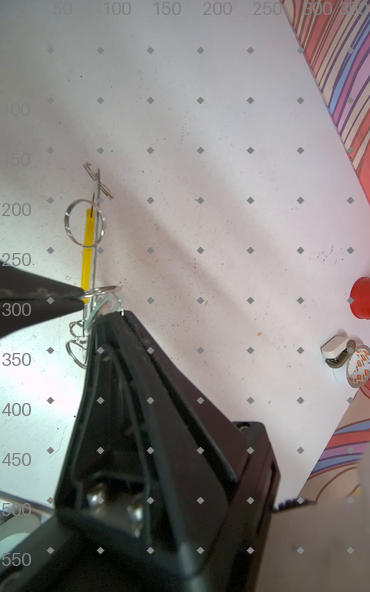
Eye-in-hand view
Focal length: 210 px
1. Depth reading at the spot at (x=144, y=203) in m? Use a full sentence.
Seen from the camera, the spot at (x=144, y=203) lies at a depth of 0.253 meters.
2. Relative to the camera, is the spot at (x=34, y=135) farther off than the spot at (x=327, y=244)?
No.
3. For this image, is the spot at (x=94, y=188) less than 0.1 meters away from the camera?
No.
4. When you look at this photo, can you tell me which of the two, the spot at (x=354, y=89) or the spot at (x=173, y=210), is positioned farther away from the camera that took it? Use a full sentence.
As for the spot at (x=354, y=89) and the spot at (x=173, y=210), the farther away is the spot at (x=354, y=89).
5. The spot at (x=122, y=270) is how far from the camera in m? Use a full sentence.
The distance from the camera to the spot at (x=122, y=270) is 0.248 meters.
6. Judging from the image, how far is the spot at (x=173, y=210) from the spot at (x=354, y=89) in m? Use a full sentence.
From the spot at (x=173, y=210) to the spot at (x=354, y=89) it is 0.400 meters.
